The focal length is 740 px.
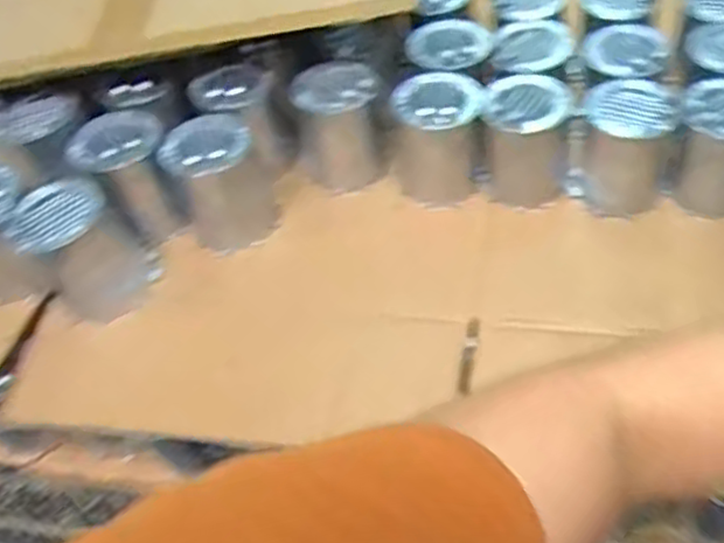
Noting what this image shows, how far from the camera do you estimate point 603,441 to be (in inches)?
11.71

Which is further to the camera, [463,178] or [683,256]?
[463,178]

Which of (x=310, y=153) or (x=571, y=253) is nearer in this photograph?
(x=571, y=253)

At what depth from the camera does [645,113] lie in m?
0.695

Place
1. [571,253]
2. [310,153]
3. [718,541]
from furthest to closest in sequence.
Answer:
[310,153] > [571,253] > [718,541]

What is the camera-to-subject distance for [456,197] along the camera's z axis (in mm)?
810

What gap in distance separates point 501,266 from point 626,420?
45.1 centimetres

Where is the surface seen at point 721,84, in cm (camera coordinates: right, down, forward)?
(35.5, -18.5, 69.3)

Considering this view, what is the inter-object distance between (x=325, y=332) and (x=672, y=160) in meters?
0.400

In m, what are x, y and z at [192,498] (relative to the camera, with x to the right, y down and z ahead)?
(-0.044, 0.061, 0.209)

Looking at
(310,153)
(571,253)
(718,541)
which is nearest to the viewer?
(718,541)

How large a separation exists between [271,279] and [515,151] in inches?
11.59

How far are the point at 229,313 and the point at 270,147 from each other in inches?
8.52

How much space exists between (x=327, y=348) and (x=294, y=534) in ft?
1.622

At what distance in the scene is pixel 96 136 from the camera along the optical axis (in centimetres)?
80.4

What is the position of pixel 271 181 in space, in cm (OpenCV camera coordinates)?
(-9.7, -10.2, 85.4)

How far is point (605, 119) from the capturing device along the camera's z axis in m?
0.688

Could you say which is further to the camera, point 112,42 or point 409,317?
point 112,42

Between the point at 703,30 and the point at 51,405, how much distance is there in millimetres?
768

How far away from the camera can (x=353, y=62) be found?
0.796m

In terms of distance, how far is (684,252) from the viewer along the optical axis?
715 mm

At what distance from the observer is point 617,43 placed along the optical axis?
77.5cm

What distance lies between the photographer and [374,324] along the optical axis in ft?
2.272
